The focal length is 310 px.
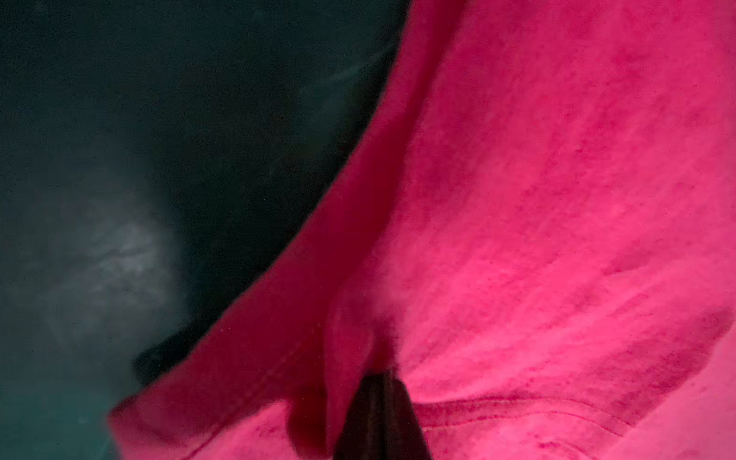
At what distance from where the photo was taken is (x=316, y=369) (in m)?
0.081

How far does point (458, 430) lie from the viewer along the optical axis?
0.113 meters

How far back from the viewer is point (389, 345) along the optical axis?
81 millimetres

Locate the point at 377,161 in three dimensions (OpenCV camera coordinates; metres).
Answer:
(0.002, -0.013, 0.063)

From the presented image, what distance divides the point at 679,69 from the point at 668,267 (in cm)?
6.5

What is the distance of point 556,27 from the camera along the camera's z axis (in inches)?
2.33

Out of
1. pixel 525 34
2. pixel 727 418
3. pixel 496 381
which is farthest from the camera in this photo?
pixel 727 418

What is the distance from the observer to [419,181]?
0.219 feet

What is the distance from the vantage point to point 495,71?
0.061m

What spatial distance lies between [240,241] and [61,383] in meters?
0.048

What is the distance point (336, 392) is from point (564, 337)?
0.079 m

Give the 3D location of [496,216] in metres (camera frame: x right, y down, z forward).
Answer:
(0.032, -0.003, 0.076)

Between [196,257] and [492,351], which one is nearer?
[196,257]

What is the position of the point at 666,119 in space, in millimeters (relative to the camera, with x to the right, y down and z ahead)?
(76, -26, 74)

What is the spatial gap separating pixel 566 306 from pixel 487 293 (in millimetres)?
33

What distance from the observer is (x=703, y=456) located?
0.765 ft

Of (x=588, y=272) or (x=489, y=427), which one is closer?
(x=588, y=272)

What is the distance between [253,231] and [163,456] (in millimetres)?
58

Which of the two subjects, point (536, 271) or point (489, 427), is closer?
point (536, 271)

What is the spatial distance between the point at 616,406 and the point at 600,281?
91 millimetres

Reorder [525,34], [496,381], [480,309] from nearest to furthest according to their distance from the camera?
[525,34]
[480,309]
[496,381]

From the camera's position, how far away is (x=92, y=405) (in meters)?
0.072

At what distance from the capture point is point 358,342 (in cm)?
7.7
